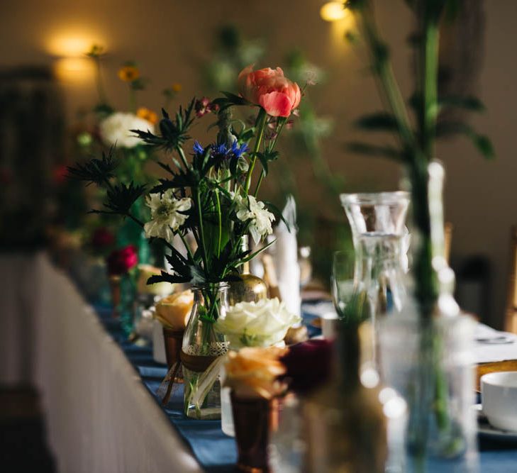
**Find out if the peach rose at (269, 90) is farther than 67 cm from the camera
(Y/N)**
Y

**The copper cup at (172, 345) closer than the white napkin at (288, 258)? (Y/N)**
Y

**Based on this photo, what's the distance between the white rose at (257, 323) and the peach rose at (269, 90)? I need it in centimetres. Leave out the unit.**
26

**Does pixel (171, 388) sit beyond the 90 cm mark from the camera? (Y/N)**
Y

**From the camera, how far is the clear glass vase at (374, 264)? I need it in centimetres. Leave out the unit.**
121

**Is the camera closer to pixel (210, 130) than to pixel (348, 340)? (Y/N)**
N

